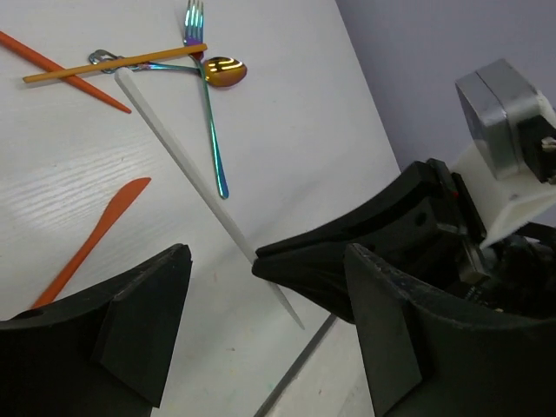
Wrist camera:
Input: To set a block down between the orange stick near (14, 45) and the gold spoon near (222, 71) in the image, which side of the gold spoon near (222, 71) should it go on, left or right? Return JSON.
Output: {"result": "left"}
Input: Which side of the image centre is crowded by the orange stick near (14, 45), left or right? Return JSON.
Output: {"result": "left"}
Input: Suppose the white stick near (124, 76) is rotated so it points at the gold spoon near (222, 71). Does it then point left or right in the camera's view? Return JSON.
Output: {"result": "right"}
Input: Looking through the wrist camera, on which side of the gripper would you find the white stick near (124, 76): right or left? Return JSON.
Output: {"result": "left"}
